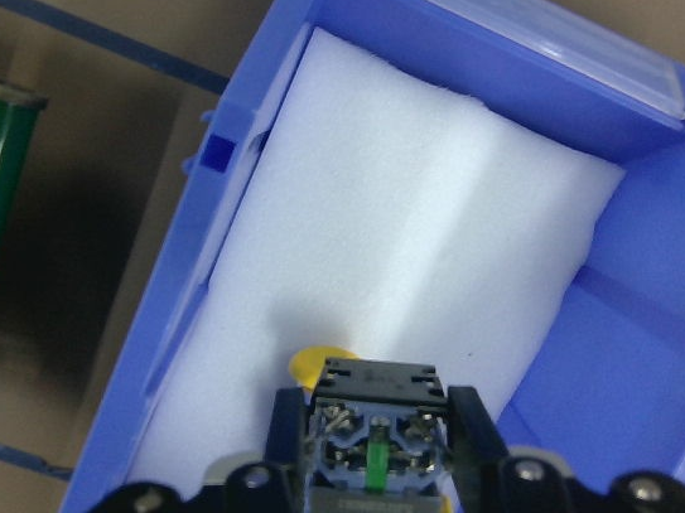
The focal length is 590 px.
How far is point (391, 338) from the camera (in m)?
0.307
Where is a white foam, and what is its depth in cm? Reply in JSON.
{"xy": [411, 228], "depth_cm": 29.6}
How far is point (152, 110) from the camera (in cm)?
30.6
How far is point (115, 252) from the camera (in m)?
0.318
